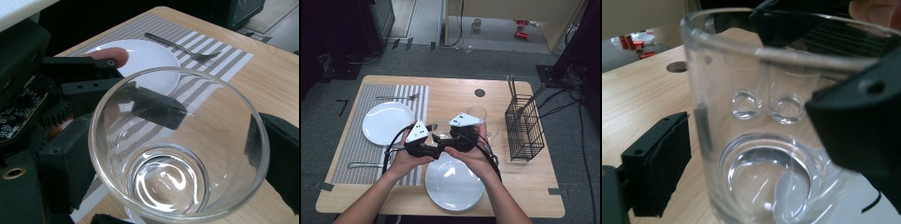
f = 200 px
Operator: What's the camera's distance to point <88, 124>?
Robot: The camera is 8.3 centimeters from point <88, 124>.
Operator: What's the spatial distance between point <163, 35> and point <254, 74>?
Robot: Straight line: 22.0 centimeters.
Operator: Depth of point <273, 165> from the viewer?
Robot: It's 8.0 centimeters away.
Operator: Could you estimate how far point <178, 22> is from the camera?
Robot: 49.4 centimeters, roughly.
